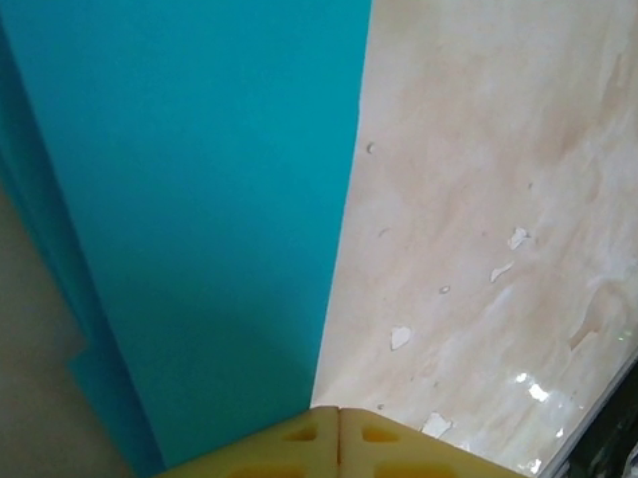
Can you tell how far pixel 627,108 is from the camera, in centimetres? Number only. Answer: 16.3
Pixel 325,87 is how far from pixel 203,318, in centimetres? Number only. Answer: 3.5
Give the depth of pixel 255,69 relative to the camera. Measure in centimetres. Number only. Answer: 6.3
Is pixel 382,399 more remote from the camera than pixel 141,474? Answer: Yes.
